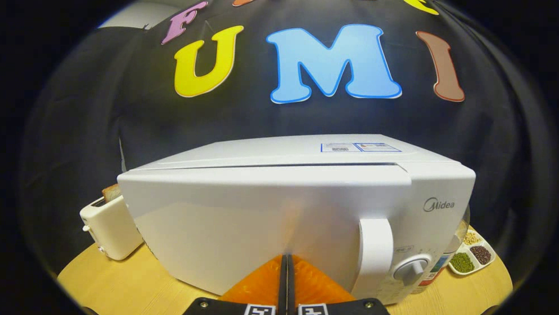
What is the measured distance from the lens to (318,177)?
0.350ft

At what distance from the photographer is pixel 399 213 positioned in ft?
0.32

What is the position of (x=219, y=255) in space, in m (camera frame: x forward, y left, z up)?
(0.148, 0.061, -0.105)

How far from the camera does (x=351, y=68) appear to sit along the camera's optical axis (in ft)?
1.30

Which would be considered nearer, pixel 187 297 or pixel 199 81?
pixel 187 297

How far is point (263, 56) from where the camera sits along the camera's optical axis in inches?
18.69

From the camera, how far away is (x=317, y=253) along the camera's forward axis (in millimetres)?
120

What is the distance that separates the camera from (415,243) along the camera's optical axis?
103 mm

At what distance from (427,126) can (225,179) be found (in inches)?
19.62

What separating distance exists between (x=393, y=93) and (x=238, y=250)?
0.49 m

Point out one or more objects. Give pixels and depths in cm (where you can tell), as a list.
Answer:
- bench (133, 300)
- white microwave (274, 221): 11.8 cm
- round dial (411, 267): 10.5 cm

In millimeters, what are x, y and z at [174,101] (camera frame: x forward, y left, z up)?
(590, 397, 255)

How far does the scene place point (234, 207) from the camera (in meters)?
0.12

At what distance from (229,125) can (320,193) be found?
0.50 metres

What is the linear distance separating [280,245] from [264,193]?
0.170 ft

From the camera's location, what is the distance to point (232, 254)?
0.14 m

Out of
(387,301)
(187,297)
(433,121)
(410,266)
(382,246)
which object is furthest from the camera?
(433,121)

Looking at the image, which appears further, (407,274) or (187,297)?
(187,297)
